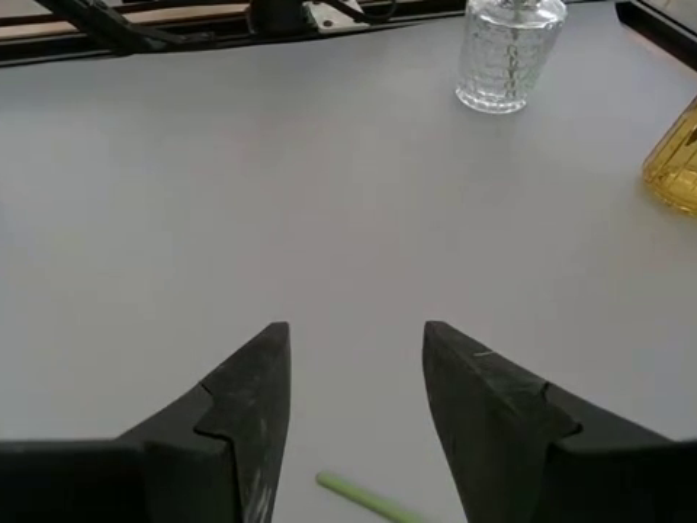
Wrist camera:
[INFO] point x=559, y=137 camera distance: 38cm.
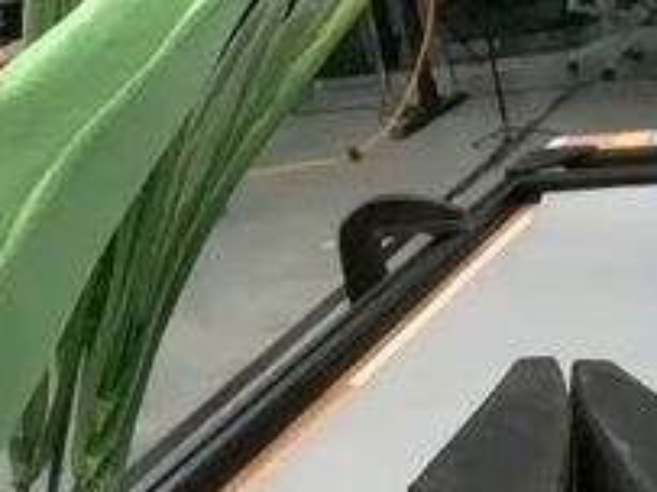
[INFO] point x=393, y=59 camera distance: 523cm.
